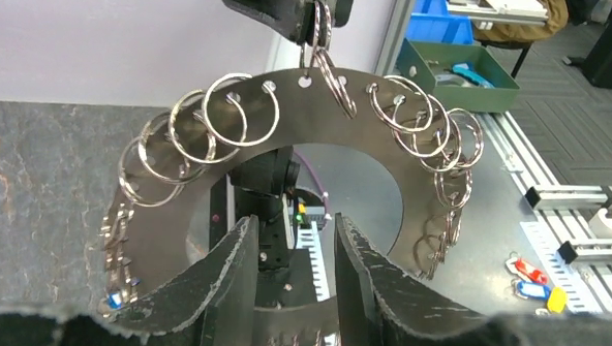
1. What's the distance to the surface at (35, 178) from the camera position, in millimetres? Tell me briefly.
643 mm from the camera.
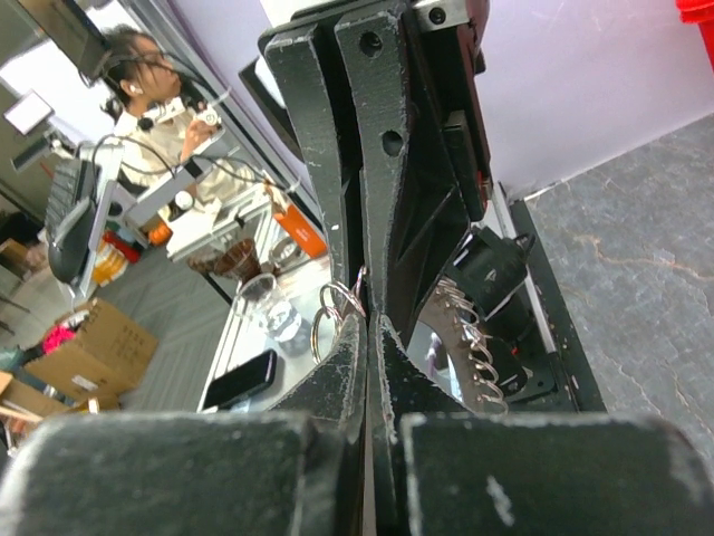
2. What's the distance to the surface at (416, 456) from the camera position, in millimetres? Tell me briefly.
36 mm from the camera.
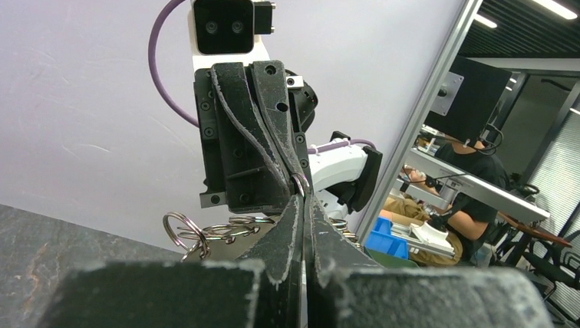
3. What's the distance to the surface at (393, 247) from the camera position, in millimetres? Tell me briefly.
1045 mm from the camera.
